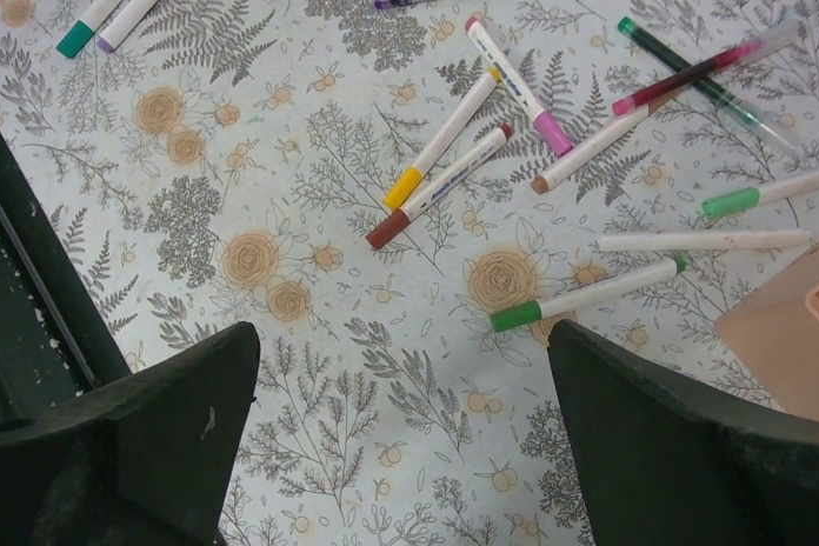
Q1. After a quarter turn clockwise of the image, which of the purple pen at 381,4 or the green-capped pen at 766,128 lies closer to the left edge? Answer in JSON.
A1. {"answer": "the green-capped pen"}

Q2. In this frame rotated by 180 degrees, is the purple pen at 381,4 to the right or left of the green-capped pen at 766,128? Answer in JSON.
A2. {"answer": "right"}

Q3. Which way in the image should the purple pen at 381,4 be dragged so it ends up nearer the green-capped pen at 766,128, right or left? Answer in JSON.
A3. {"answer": "right"}

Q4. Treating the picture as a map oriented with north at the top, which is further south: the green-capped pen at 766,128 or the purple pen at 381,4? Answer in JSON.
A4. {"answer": "the green-capped pen"}

